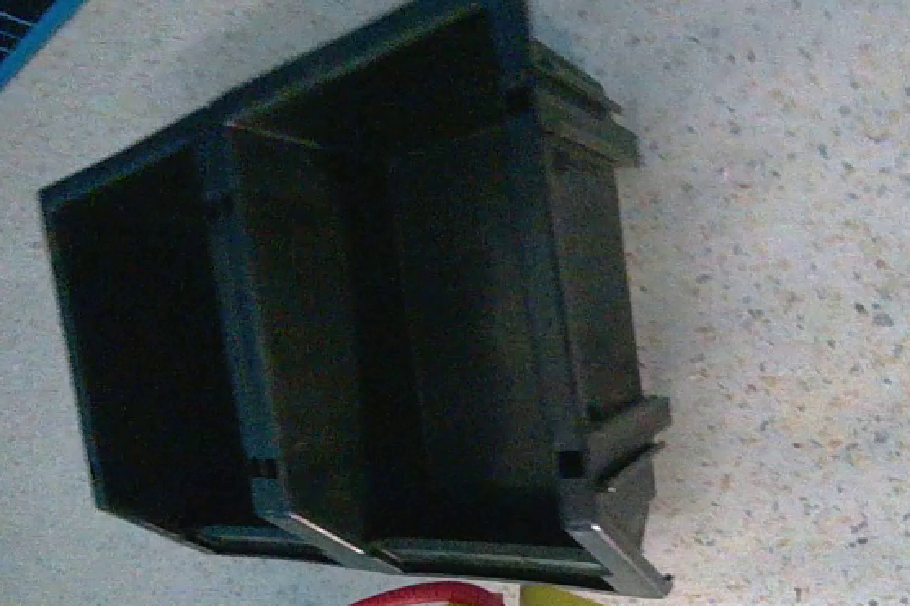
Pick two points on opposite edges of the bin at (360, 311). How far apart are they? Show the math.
Actual size ≈ 18.2 cm
Edge pixels: (322, 45), (388, 572)
Size in the image = √((388 - 322)² + (572 - 45)²) = 531 px
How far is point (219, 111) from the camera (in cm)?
20.6
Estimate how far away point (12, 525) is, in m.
0.52
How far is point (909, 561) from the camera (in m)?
0.19
